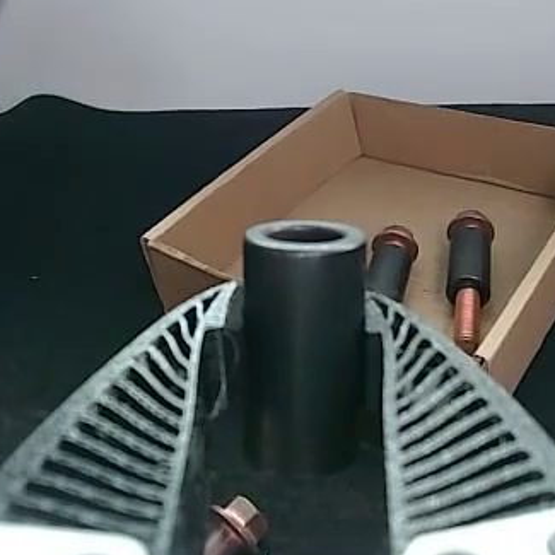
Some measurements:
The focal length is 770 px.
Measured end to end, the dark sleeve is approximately 40 mm.
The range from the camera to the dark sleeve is 118 mm.
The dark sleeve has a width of 19 mm.
